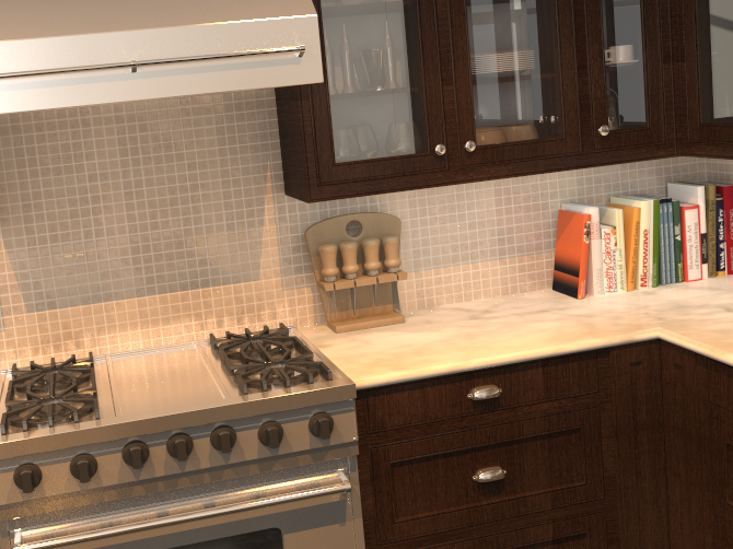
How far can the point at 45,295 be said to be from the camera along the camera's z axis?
9.32 ft

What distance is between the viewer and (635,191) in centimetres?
338

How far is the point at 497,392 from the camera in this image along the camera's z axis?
2639 millimetres

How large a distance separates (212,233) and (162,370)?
1.55 ft

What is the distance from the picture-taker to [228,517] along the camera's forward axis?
2.47m

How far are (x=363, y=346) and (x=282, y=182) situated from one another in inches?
23.1

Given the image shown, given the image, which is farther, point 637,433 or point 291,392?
point 637,433

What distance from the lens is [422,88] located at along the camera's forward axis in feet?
9.13

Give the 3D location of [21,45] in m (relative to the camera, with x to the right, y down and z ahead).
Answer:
(-0.80, -0.53, 2.16)

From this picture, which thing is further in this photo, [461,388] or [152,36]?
[461,388]

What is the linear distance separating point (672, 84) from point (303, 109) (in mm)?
1169

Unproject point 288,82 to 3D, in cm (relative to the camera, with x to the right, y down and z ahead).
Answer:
(-19, -47, 236)

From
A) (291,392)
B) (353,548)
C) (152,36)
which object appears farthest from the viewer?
(353,548)

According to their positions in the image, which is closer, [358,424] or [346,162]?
[358,424]

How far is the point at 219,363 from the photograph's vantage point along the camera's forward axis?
2753 mm

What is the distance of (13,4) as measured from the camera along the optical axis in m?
2.22

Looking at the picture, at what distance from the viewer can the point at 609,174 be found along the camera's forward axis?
3.34 meters

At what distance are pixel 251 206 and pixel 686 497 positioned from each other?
1.50m

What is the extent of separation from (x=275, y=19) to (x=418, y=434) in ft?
3.76

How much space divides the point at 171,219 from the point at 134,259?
6.6 inches

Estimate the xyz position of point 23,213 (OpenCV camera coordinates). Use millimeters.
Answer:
(-1013, -178, 2783)

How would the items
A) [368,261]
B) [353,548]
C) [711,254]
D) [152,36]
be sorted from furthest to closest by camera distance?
[711,254] > [368,261] > [353,548] > [152,36]

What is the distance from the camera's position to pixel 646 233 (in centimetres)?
320
